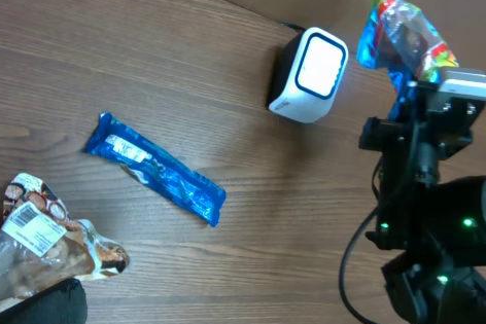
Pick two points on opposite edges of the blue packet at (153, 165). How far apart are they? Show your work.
True span ≈ 18.5 cm
Edges: (95, 131), (221, 205)
Span in the image = √((221 − 95)² + (205 − 131)²) = 146 px
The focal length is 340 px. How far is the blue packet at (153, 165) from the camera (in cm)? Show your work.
Distance = focal length × true span / span in the image = 340 × 18.5 / 146 = 43.1 cm
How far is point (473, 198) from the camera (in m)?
0.263
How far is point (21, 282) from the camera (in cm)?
33.4
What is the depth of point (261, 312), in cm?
51.5
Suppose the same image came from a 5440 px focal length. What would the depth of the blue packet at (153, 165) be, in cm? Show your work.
Distance = focal length × true span / span in the image = 5440 × 18.5 / 146 = 689.3 cm
